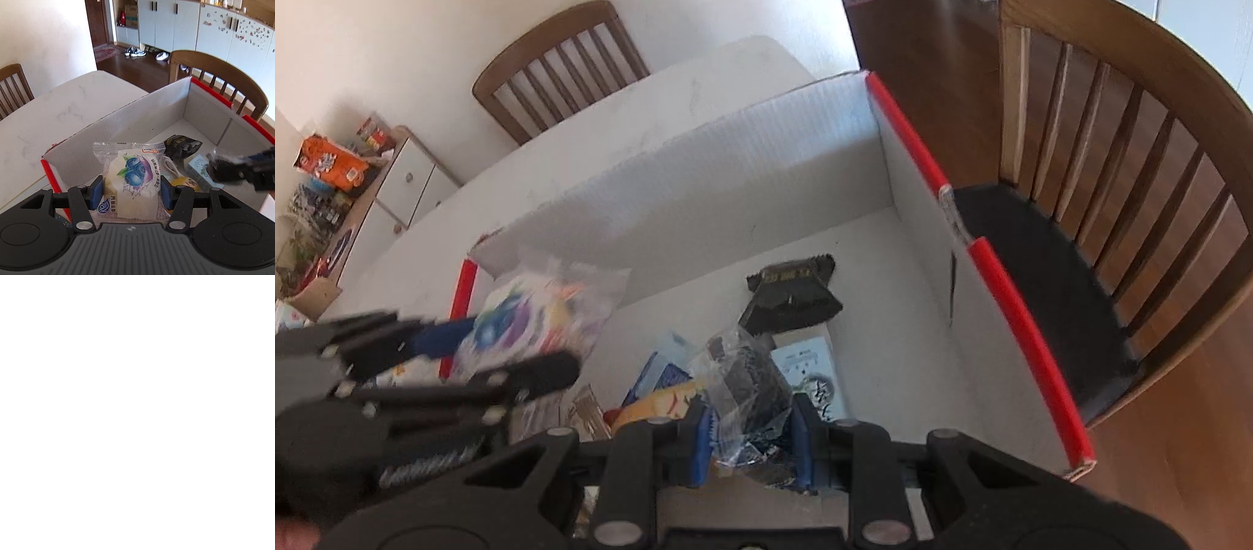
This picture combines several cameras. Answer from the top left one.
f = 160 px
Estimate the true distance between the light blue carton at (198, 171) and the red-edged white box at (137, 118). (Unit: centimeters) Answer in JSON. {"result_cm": 12.6}
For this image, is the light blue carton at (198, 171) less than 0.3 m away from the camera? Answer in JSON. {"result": true}
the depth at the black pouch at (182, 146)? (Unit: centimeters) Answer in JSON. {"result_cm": 24.7}
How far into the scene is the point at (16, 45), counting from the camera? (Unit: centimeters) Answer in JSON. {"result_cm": 63.8}
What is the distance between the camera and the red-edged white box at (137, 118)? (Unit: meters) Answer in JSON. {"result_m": 0.242}
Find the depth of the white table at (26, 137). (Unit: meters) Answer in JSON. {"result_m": 0.325}
